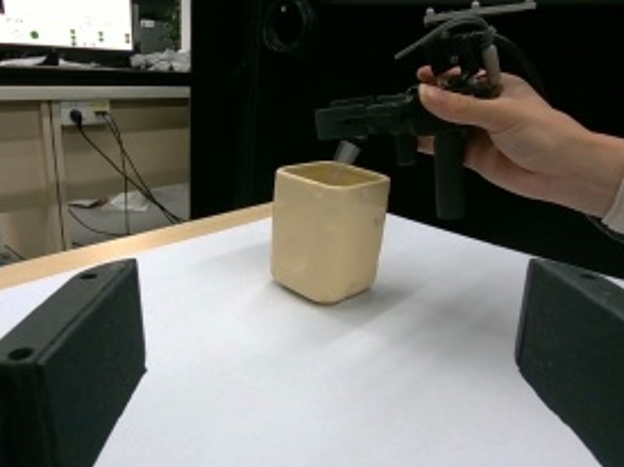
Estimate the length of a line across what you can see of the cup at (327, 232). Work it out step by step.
True size ≈ 9.7 cm
Edge pixels: (273, 227), (381, 237)
Size in pixels = sqrt((381 - 273)^2 + (237 - 227)^2) = 108 px
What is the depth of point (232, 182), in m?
1.62
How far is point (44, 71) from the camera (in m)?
1.11
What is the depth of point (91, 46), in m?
1.82
